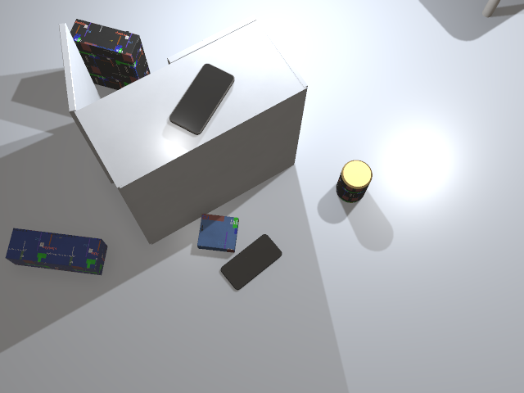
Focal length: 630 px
Range to the phone located at [250, 261], in cm? A rough figure will do.
Answer: 152 centimeters
What distance is the box located at [56, 251] from the camera at, in cm? A rough figure will do.
Answer: 146 centimeters
Guess how far the surface at [450, 215] is from the lens. In cm, please. A rough figure will do.
Answer: 158 centimeters
Is the separation between the surface at [483, 218] and the camera under 120 centimeters?
Answer: no
